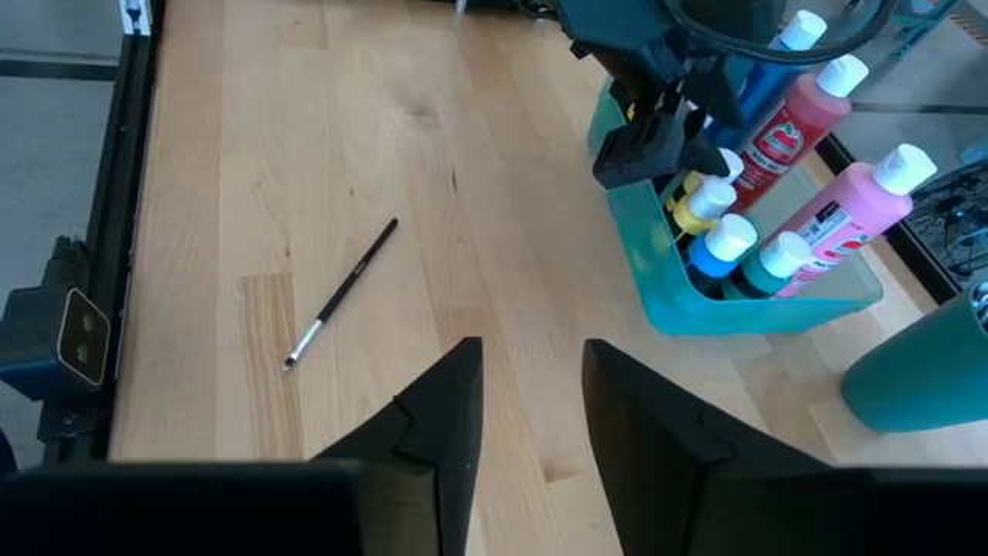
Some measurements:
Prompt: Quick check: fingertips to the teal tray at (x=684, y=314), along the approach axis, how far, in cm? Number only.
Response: 24.4

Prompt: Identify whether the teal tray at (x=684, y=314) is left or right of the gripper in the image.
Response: right

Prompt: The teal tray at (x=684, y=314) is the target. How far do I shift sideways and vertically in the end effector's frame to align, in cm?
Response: right by 13.3 and down by 10.4

